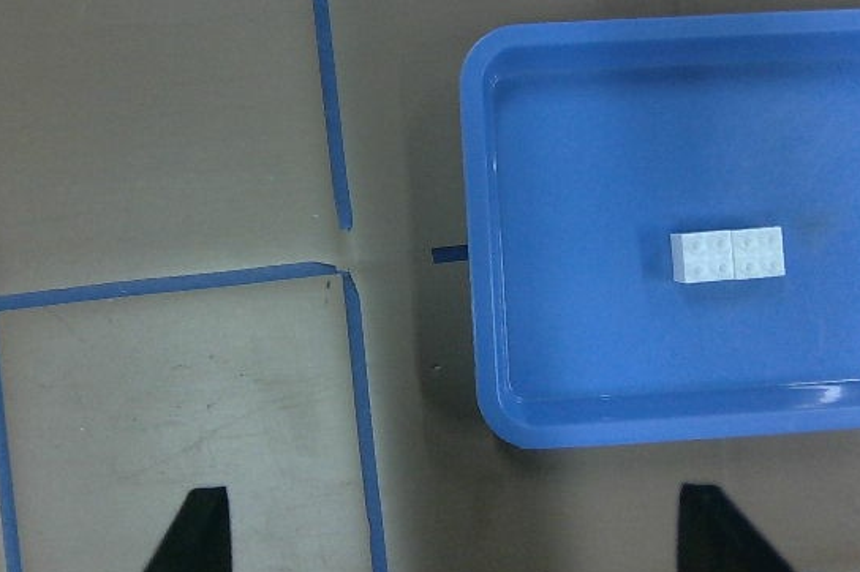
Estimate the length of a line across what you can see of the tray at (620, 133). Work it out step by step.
Physical span ~ 26.6 cm
Opposite edges: (679, 18), (698, 438)
Span in pixels = sqrt((698 - 679)**2 + (438 - 18)**2) = 420 px
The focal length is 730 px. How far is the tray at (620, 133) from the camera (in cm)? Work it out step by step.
Distance = focal length * physical span / span in pixels = 730 * 26.6 / 420 = 46.2 cm
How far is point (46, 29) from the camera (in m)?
0.485
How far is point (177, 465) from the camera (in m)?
0.488
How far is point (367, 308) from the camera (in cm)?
48.9
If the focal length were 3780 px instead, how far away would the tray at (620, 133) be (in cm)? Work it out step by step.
Distance = focal length * physical span / span in pixels = 3780 * 26.6 / 420 = 239.4 cm
